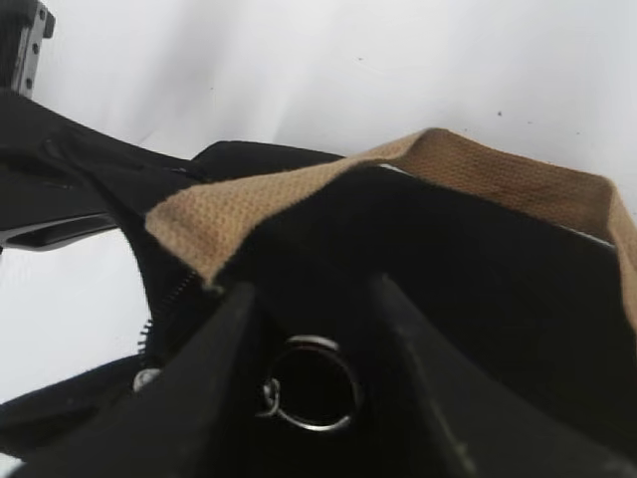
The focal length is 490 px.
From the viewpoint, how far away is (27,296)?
0.352 metres

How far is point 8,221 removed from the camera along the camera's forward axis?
0.529 ft

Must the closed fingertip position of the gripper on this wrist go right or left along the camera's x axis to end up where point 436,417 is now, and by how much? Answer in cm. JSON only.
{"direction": "right", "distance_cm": 1.7}

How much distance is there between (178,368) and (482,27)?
10.03 inches

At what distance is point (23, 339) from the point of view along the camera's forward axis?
1.158 feet

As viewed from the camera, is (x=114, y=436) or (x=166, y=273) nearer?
(x=114, y=436)

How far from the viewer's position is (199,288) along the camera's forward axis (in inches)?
4.65

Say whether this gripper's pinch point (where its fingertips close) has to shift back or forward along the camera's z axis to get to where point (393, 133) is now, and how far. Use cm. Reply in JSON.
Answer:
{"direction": "forward", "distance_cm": 16.1}

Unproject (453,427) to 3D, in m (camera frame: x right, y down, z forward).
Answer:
(0.017, 0.027, 0.065)

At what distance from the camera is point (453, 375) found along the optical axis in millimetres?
79

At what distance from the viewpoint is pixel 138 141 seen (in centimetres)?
32.8

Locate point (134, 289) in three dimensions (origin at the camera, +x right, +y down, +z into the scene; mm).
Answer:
(-124, 46, 328)

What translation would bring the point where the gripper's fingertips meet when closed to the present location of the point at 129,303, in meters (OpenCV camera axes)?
(-0.127, 0.030, 0.207)

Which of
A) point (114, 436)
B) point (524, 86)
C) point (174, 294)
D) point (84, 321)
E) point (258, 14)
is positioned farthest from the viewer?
point (84, 321)

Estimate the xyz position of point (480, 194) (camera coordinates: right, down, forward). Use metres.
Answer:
(0.071, -0.012, 0.217)

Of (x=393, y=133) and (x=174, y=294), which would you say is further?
(x=393, y=133)

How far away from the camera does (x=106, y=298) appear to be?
334 millimetres

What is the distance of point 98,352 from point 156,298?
0.254 m

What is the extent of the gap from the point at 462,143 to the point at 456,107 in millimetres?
65

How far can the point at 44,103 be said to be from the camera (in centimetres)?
35.0

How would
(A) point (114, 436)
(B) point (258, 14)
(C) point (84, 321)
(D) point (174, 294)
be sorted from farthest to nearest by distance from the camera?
(C) point (84, 321)
(B) point (258, 14)
(D) point (174, 294)
(A) point (114, 436)

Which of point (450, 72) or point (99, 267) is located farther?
point (99, 267)

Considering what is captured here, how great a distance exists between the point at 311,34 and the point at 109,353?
0.808ft

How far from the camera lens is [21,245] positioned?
0.179 m

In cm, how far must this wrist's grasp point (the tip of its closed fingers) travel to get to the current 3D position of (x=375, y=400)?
2.3

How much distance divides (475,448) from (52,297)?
1.164ft

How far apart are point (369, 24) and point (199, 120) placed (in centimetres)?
12.2
